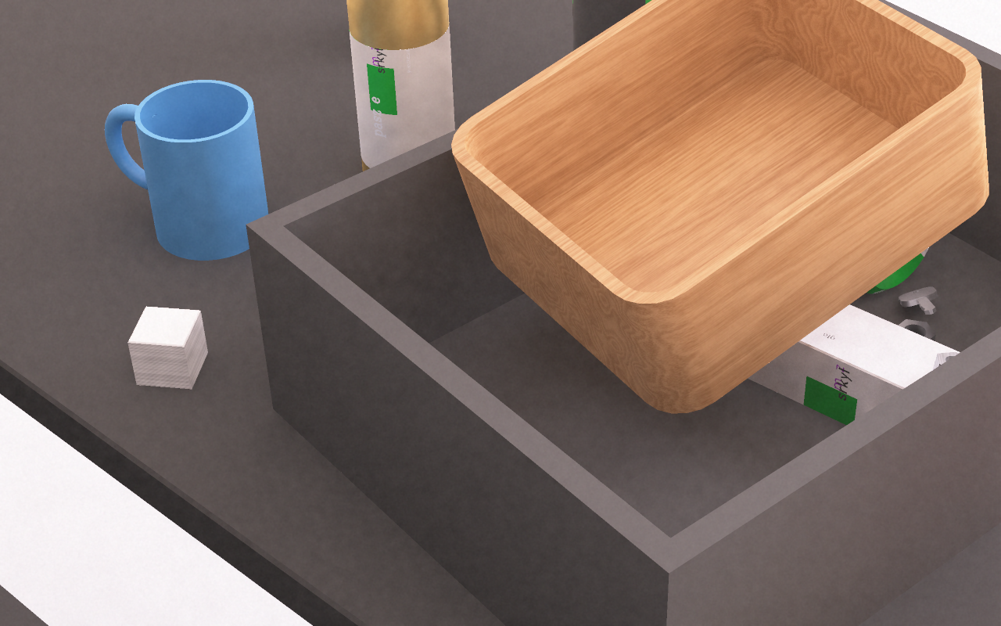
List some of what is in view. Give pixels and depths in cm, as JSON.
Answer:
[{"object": "key", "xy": [920, 299], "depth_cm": 94.6}, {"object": "cube", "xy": [168, 347], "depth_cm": 91.3}]

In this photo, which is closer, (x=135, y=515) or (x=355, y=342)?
(x=355, y=342)

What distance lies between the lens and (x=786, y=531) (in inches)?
27.52

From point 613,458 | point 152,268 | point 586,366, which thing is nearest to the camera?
point 613,458

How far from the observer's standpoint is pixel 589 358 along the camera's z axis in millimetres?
936

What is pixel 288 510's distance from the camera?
0.856 meters

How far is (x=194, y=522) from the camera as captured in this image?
2.863ft

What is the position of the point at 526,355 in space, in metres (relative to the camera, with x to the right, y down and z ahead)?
(0.014, 0.023, 0.940)

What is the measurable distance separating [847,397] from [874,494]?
5.82 inches

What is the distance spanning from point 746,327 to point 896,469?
96 millimetres

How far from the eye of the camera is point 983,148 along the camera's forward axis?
820 mm

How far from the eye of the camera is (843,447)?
0.706 metres

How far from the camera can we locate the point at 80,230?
41.29 inches

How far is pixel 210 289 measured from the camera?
99.9 cm

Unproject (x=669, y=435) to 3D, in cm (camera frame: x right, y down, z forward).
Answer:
(8.6, 6.3, 88.7)

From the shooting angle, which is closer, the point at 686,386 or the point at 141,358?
the point at 686,386

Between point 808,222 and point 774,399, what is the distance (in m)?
0.161

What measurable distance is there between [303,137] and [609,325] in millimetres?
397
